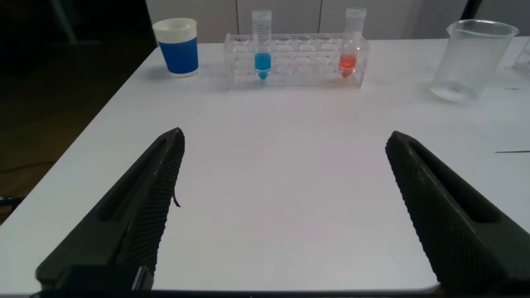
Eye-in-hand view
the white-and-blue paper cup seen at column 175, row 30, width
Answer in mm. Somewhere near 64 millimetres.
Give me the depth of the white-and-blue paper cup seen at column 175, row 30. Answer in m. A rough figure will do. It's about 0.45 metres away.
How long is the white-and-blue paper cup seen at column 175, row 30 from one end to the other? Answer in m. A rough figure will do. Best guess, 0.11 metres.
